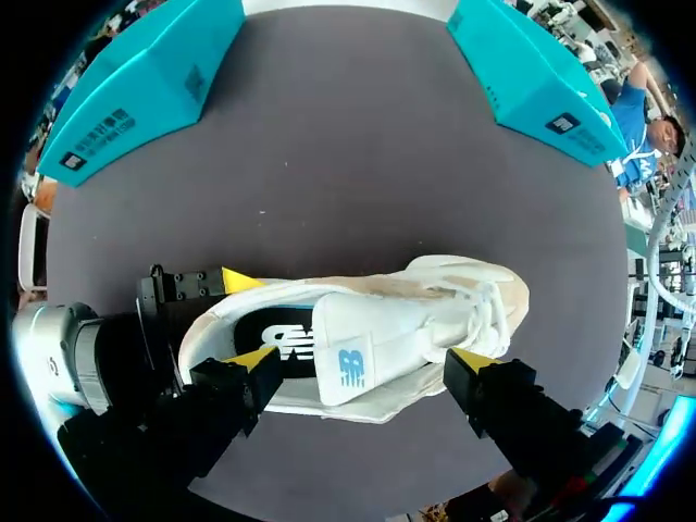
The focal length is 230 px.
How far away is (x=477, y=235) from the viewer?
23.6 cm

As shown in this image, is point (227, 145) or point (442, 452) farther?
point (442, 452)

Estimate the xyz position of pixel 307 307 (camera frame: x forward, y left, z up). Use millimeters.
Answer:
(168, 43, -30)

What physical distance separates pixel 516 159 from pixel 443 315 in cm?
28.0

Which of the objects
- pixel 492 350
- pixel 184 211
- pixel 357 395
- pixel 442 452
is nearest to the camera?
pixel 357 395

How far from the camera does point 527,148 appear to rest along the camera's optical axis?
26.0cm

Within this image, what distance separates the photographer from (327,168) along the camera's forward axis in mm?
211

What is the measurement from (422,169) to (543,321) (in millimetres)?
276

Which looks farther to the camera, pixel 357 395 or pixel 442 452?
pixel 442 452

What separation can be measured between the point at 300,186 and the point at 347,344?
0.521 ft

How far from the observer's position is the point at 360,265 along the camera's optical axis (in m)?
0.214

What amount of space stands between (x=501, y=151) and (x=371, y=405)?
0.334 meters

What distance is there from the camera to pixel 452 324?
0.140 metres

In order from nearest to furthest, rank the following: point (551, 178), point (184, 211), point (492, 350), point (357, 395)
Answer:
1. point (357, 395)
2. point (492, 350)
3. point (184, 211)
4. point (551, 178)

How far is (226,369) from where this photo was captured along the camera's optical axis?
70 millimetres

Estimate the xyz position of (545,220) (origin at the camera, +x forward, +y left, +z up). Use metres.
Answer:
(0.260, -0.273, 0.071)

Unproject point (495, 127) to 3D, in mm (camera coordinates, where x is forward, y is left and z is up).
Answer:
(249, -193, 205)

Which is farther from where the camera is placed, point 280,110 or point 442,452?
point 442,452

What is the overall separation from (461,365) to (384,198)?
0.175 meters

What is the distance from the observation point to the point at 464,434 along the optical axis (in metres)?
0.233

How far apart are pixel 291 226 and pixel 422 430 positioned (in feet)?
0.904

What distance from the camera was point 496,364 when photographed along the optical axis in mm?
76

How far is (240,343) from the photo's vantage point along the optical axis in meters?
0.156
